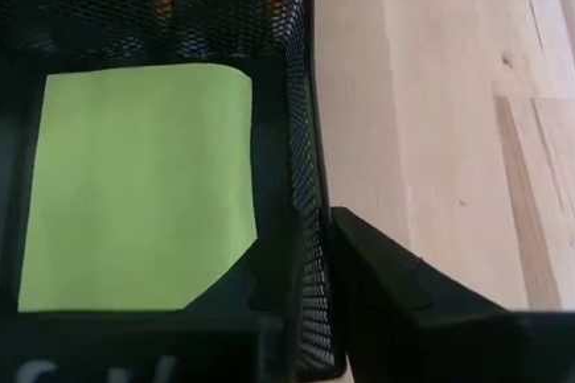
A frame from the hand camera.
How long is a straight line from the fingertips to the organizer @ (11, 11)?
Approximately 4.0 inches.
